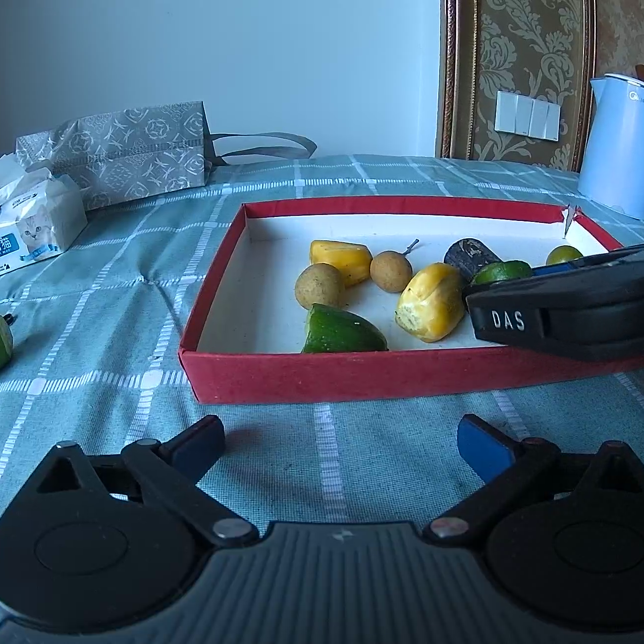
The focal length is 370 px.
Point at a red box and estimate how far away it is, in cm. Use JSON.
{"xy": [256, 363], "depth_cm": 14.5}
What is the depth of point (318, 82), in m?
0.586
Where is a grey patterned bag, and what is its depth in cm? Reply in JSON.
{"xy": [127, 155], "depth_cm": 38.2}
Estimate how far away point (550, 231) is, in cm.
31.4
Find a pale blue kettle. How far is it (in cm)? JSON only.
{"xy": [622, 171], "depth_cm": 41.7}
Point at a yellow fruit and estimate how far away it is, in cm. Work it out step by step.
Location: (349, 258)
Edges: (309, 259), (369, 267)
Size in the image = √((369 - 309)² + (267 - 259)²) = 61 px
True size ≈ 3.9 cm
Depth = focal length · true size / size in the image = 370 · 3.9 / 61 = 23.7 cm
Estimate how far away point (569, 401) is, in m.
0.167
